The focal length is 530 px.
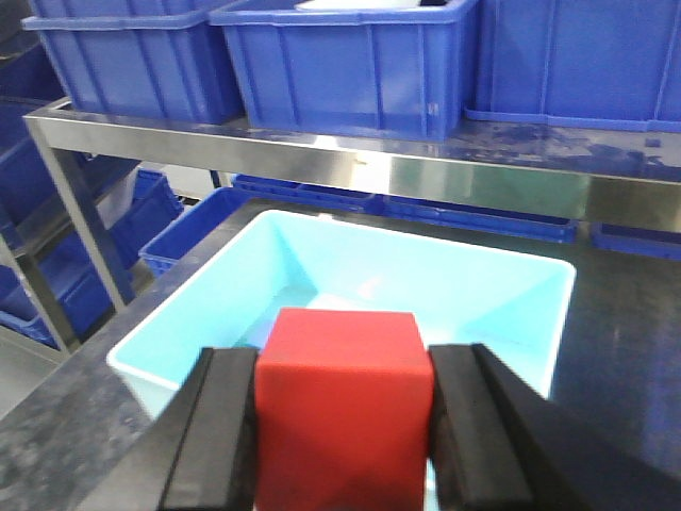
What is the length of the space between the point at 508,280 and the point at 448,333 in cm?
8.6

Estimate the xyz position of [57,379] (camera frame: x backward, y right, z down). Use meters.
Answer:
(-0.530, -0.282, 0.142)

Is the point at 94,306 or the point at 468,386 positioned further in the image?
the point at 94,306

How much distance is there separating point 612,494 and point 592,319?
0.501m

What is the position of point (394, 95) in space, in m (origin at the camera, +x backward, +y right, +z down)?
(-0.680, 0.070, -0.185)

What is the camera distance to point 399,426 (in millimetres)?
101

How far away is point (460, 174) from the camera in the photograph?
0.613 m

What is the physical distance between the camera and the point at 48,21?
0.815m

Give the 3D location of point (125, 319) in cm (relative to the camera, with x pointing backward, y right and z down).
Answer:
(-59.6, -24.3, 9.2)

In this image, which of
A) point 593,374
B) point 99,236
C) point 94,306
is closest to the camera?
point 593,374

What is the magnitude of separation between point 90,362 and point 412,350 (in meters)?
0.527

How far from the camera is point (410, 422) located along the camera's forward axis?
0.329ft

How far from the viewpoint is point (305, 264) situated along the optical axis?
1.899 feet

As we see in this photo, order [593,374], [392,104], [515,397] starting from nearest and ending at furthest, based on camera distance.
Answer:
[515,397], [593,374], [392,104]

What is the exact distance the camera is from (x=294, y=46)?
2.304 ft

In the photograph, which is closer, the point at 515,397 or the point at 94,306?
the point at 515,397

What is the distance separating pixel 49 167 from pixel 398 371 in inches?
41.30

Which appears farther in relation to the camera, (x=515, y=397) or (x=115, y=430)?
(x=115, y=430)

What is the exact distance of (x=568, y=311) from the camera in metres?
0.528

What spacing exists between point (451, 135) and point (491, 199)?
0.126 m

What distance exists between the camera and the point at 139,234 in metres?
1.655

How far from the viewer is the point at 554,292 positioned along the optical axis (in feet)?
1.457

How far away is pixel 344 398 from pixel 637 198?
539 mm
